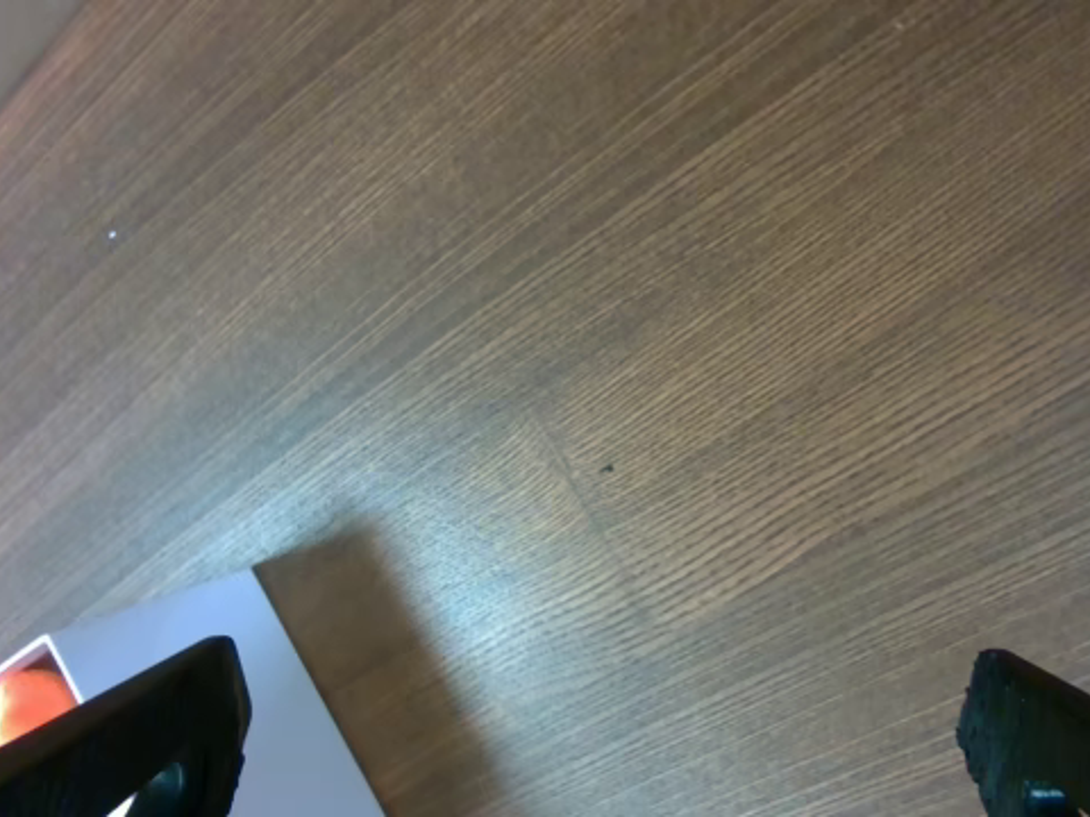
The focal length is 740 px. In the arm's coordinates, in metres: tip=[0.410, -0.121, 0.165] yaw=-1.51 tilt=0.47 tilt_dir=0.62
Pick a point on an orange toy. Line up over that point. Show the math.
Orange toy: pixel (30, 693)
Spot straight below the gripper: (750, 487)
Offset right in the image ≈ -0.251 m
Offset up in the image ≈ -0.076 m
Image right, in the arm's axes = (cos(yaw), sin(yaw)) = (cos(-1.51), sin(-1.51)) = (0.061, -0.998)
Image up, in the arm's axes = (-sin(yaw), cos(yaw)) = (0.998, 0.061)
Move = offset right * image right + offset up * image up = -0.251 * (0.061, -0.998) + (-0.076) * (0.998, 0.061) = (-0.091, 0.246) m
Target = tip + move = (0.410, -0.121) + (-0.091, 0.246) = (0.319, 0.125) m
Length of the move = sqrt((-0.091)^2 + 0.246^2) = 0.262 m
Lined up before the move (within 0.02 m)? 0.262 >= 0.02, so no
